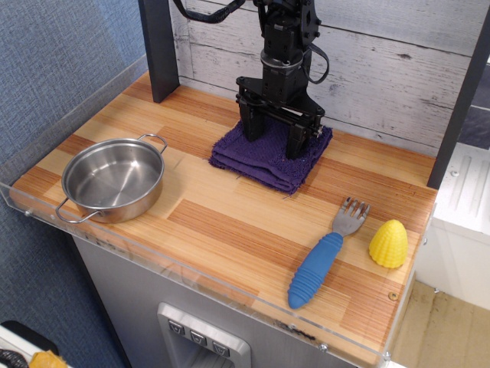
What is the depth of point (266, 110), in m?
0.485
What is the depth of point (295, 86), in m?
0.459
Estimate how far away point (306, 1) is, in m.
0.382
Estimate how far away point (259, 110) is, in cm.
49.1
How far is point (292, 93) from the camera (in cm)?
45.9
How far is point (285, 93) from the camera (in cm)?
44.8
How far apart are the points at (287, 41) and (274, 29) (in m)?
0.015
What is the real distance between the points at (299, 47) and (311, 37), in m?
0.014
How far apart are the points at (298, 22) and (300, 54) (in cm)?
3.5
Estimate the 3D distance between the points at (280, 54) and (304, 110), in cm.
6.0
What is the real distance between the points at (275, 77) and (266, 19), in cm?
5.2
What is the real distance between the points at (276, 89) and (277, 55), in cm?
3.6
